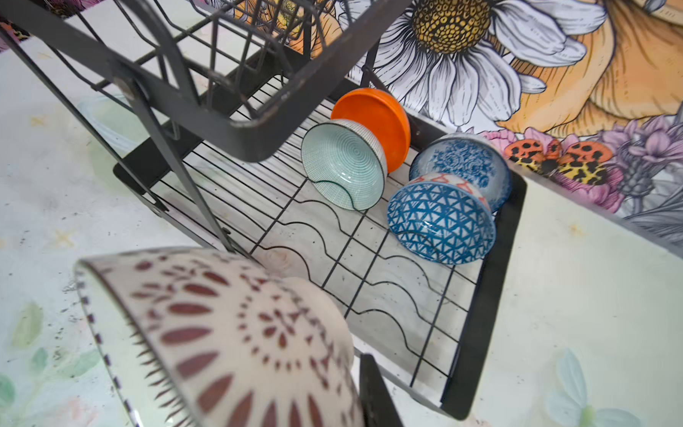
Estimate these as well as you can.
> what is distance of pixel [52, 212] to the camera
30.8 centimeters.
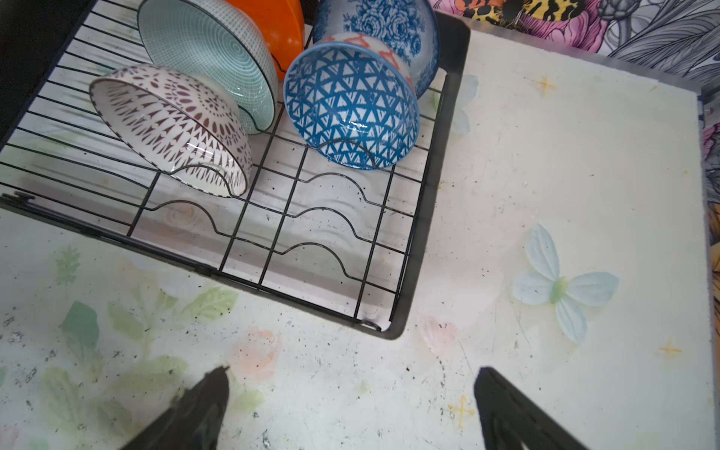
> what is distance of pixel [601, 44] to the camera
34.7 centimeters.
